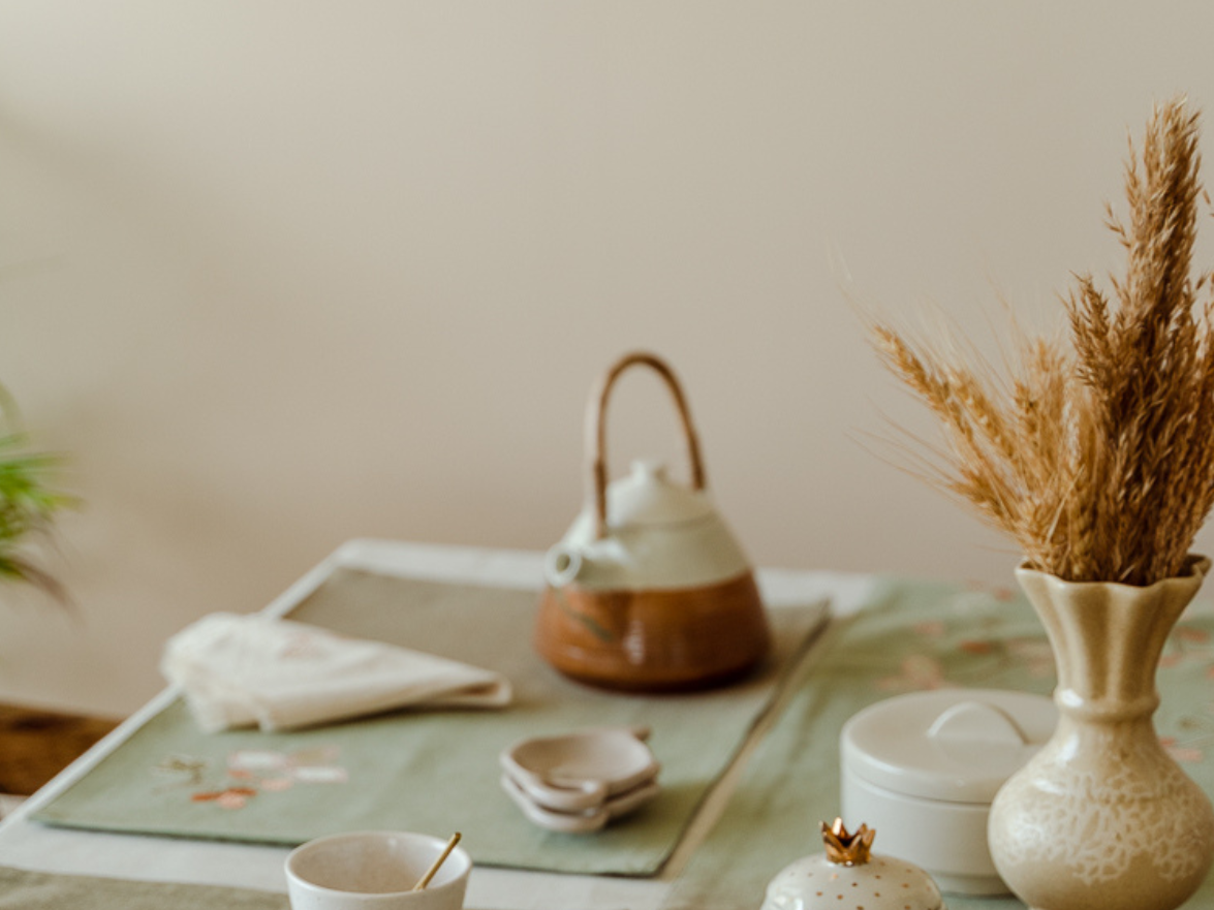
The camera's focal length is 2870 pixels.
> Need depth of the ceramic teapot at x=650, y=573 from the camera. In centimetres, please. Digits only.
194.3
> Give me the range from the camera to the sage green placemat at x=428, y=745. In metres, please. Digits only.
1.862
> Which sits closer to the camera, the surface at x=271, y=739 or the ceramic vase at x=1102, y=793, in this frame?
ceramic vase at x=1102, y=793
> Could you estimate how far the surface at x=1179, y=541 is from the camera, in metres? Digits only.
1.441
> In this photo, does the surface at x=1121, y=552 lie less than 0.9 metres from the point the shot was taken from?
no
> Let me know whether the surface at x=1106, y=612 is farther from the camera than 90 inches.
no
